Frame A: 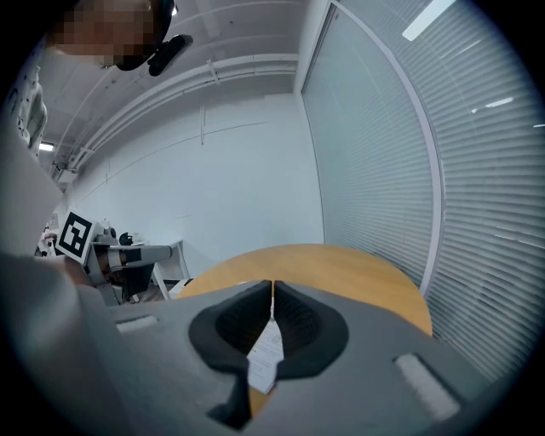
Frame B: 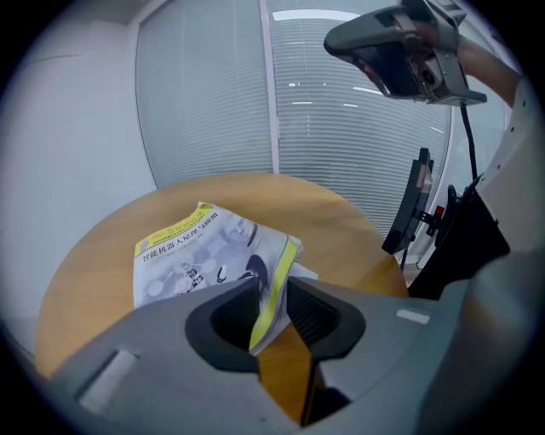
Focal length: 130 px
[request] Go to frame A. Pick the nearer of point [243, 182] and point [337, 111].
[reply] Point [337, 111].
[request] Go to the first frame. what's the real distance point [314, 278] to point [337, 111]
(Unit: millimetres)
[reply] Around 1153 millimeters.
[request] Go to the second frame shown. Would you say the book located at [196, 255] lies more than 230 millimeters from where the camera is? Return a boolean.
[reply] False
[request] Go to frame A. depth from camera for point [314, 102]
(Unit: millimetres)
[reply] Around 1055 millimeters.
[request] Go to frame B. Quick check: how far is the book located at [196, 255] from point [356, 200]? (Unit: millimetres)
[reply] Around 826 millimeters.
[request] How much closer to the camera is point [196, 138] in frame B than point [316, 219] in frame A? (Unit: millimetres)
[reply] 908 millimeters.
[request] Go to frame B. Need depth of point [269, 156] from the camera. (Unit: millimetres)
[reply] Around 668 millimeters.
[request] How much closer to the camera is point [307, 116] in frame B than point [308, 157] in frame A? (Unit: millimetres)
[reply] 978 millimeters.
